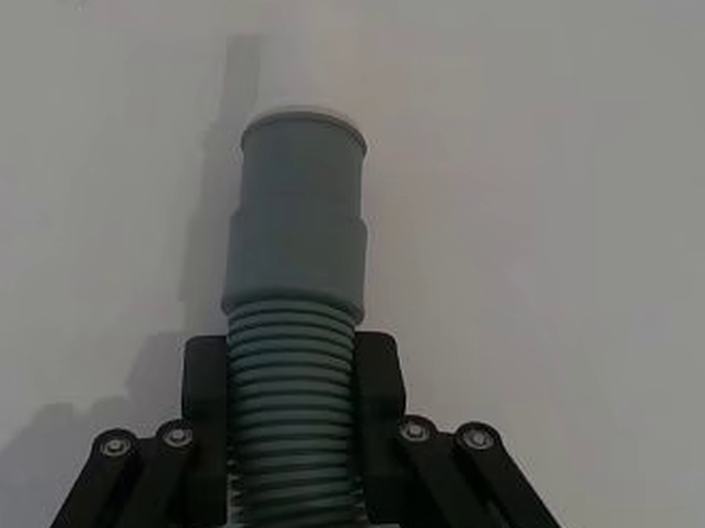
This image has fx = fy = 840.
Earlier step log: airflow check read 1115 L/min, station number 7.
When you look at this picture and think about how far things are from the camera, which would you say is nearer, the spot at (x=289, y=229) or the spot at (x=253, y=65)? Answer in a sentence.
Between the spot at (x=289, y=229) and the spot at (x=253, y=65), the one more in the foreground is the spot at (x=289, y=229).
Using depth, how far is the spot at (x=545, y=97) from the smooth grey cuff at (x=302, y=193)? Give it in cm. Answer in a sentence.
Measured point to point, the spot at (x=545, y=97) and the smooth grey cuff at (x=302, y=193) are 6.9 cm apart.
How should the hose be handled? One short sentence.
Grip it gently so the flexible ribbed section isn't crushed.
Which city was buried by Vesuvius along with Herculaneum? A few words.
Pompeii, in AD 79
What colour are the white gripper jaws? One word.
Black
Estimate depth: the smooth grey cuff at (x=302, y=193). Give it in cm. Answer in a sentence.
Seen from the camera, the smooth grey cuff at (x=302, y=193) lies at a depth of 16.8 cm.
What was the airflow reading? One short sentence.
The airflow reading was 1115 L/min.
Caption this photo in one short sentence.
A gripper holds a ribbed grey hose against a plain pale background.
